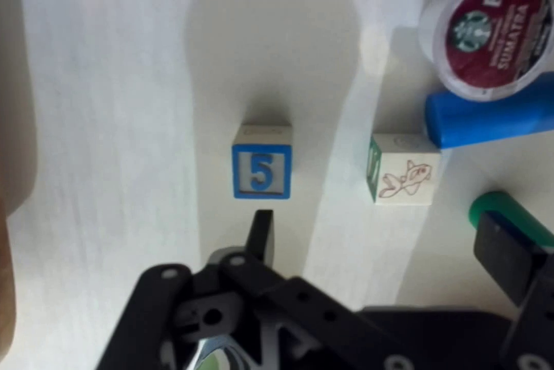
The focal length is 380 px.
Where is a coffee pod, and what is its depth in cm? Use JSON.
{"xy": [490, 43], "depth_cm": 14.6}
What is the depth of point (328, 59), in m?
0.19
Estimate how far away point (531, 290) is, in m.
0.10
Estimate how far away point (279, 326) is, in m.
0.09
